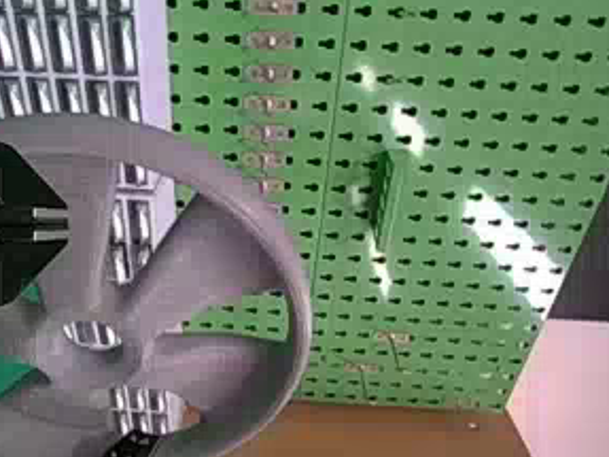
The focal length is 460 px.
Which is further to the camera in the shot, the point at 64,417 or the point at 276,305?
the point at 276,305

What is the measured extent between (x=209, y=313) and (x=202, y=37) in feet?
1.85

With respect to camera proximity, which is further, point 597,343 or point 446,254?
point 597,343

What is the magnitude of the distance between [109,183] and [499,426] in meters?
1.19

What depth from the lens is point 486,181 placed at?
0.86 m

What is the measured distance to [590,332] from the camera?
116.8 cm

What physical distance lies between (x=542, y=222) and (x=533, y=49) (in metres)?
0.32

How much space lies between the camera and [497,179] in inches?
33.64

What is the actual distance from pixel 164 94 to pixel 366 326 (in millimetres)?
635

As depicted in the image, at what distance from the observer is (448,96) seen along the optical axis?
77.6 cm

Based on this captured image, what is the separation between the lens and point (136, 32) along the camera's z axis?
0.56 m

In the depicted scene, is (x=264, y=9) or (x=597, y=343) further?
(x=597, y=343)

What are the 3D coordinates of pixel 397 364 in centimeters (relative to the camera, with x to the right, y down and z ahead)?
(20.8, 30.9, 107.7)

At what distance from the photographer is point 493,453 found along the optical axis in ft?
3.60

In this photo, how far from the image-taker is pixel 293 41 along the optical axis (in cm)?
71.9

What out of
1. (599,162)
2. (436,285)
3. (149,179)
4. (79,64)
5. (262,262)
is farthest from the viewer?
(436,285)

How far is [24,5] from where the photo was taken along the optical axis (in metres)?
0.53

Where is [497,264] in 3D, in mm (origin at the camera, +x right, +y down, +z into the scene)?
(374, 70, 947)

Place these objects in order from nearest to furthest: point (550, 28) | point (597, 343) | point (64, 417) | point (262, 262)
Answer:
point (262, 262), point (64, 417), point (550, 28), point (597, 343)

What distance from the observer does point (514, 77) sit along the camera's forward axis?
0.77 meters

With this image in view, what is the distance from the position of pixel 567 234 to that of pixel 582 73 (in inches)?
11.85

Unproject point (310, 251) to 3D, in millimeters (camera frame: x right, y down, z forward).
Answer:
(10, 46, 916)

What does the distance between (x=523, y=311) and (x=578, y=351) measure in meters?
0.31
